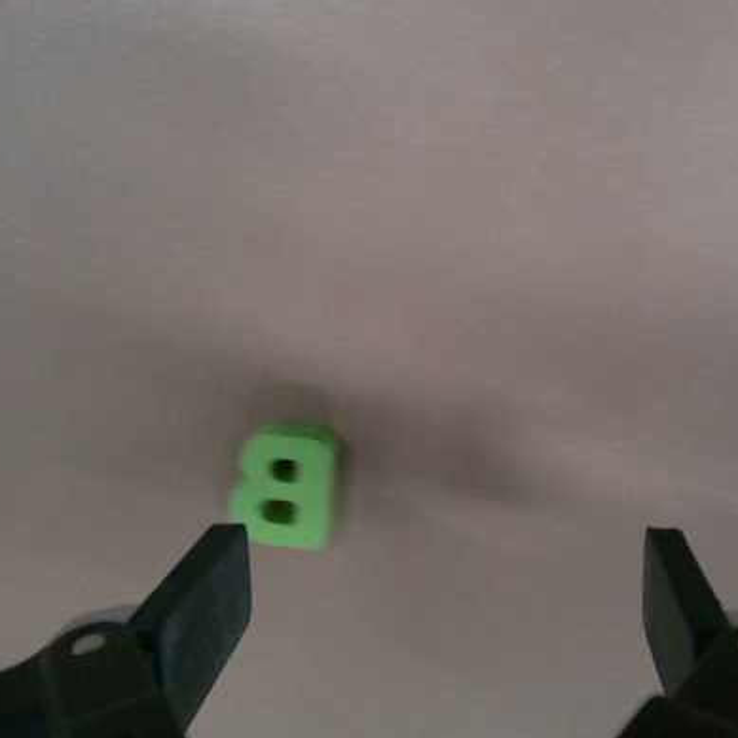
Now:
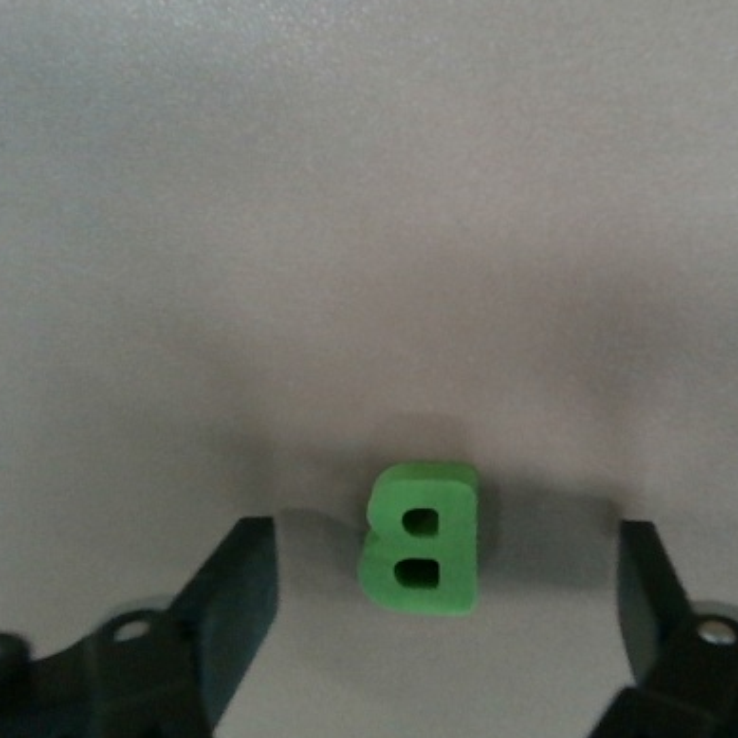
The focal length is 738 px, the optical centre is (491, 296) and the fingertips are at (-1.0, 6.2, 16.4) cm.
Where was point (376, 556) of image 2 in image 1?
[244, 495]
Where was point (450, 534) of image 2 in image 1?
[309, 482]
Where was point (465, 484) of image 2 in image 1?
[325, 444]
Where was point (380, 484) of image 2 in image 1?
[253, 436]
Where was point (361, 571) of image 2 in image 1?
[230, 505]
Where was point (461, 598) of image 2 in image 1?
[316, 535]
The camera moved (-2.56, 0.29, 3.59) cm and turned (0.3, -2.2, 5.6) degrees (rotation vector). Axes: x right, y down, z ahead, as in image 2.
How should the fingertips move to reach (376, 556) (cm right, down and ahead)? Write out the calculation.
In image 1: (244, 495)
Lens distortion: small
Corrected for the turn = (244, 495) rotated by (-0.3, 2.2, -5.6) degrees = (295, 518)
Disparity in x = 295 - 376 = -81 px
Pixels from centre = 295 - 491 = -196 px
Depth = (focal length * move right - pixels from centre * move ahead) / disparity = (738 * (-2.56) - (-196) * 3.59) / (-81) = (-1889.28 - (-703.64)) / (-81) = -1185.64 / (-81) = 14.6 cm
Right of the camera = (x - centre x) * depth / focal length = (376 - 491) * 14.6 / 738 = -2.3 cm
Down from the camera = (y - centre y) * depth / focal length = (556 - 296) * 14.6 / 738 = 5.1 cm
Offset = (right, down, depth) - fingertips = (-2.3, 5.1, 14.6) - (-1.0, 6.2, 16.4) = (-1.3, -1.1, -1.8) cm
Would closing now pinch that exact spot? maybe
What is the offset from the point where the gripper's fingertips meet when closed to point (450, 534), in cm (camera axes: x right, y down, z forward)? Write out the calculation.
In image 1: (309, 482)
Lens distortion: small
Corrected for the turn = (309, 482) rotated by (-0.3, 2.2, -5.6) degrees = (358, 500)
Disparity in x = 358 - 450 = -92 px
Pixels from centre = 358 - 491 = -133 px
Depth = (focal length * move right - pixels from centre * move ahead) / disparity = (738 * (-2.56) - (-133) * 3.59) / (-92) = (-1889.28 - (-477.47)) / (-92) = -1411.81 / (-92) = 15.3 cm
Right of the camera = (x - centre x) * depth / focal length = (450 - 491) * 15.3 / 738 = -0.9 cm
Down from the camera = (y - centre y) * depth / focal length = (534 - 296) * 15.3 / 738 = 4.9 cm
Offset = (right, down, depth) - fingertips = (-0.9, 4.9, 15.3) - (-1.0, 6.2, 16.4) = (0.1, -1.3, -1.1) cm
Would closing now pinch that exact spot? maybe
